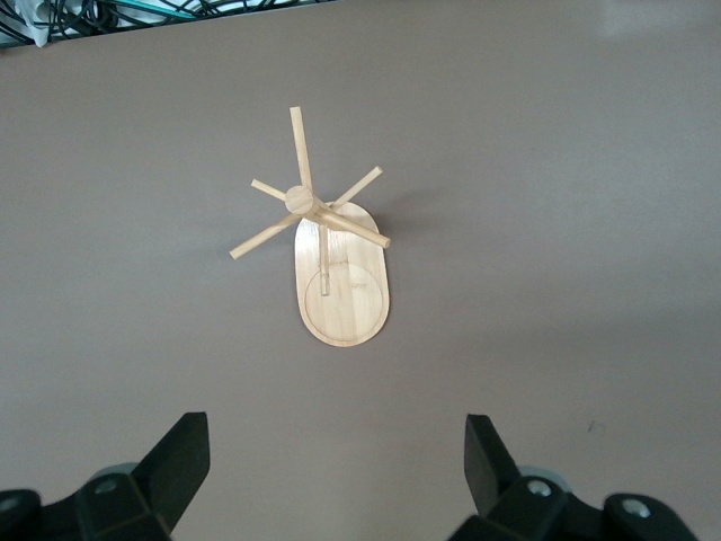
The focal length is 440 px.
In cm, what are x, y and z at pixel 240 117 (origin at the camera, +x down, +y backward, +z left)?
(-24.2, -66.7, 18.9)

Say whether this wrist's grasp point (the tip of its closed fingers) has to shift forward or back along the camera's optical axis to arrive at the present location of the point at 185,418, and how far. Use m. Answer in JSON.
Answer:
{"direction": "back", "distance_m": 0.020}

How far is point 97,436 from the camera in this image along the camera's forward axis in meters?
0.705

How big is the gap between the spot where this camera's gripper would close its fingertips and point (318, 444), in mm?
568

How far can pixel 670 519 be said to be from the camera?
0.308 feet

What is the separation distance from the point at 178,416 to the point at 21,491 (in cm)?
66.0

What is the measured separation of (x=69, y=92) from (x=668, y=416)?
41.47 inches

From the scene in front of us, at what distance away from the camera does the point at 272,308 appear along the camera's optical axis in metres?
0.681

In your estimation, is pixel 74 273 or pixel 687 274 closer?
pixel 687 274

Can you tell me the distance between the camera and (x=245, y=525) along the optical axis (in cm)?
70.3

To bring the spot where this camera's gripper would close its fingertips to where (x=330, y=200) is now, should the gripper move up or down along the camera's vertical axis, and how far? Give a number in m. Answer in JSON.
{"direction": "up", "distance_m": 0.177}

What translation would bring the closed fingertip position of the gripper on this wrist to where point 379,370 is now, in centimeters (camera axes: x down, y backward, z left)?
(8.5, -51.4, -3.4)

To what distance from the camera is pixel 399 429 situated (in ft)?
2.238

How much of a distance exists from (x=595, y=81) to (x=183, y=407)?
80.7cm

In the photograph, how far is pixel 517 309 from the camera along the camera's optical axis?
663 millimetres

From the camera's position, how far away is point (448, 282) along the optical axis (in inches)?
26.21

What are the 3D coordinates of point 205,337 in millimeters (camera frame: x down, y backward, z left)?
(98, -688, 250)

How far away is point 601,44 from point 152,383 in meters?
0.861

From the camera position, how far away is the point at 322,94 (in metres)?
0.660

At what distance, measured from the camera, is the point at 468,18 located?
64.4 cm

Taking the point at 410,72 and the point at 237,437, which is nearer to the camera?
the point at 410,72

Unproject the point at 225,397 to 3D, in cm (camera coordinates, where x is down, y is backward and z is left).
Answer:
(19.4, -69.2, 22.0)

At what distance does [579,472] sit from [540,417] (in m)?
0.107

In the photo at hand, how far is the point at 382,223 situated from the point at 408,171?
0.087 m
